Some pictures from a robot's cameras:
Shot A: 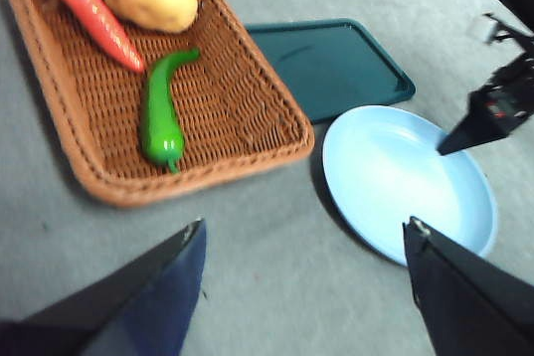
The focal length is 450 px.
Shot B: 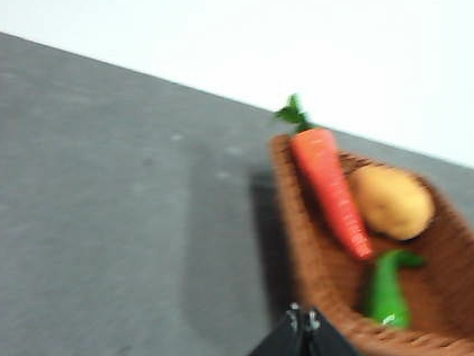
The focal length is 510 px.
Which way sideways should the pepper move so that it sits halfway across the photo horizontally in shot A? Right
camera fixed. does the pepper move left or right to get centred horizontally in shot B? Left
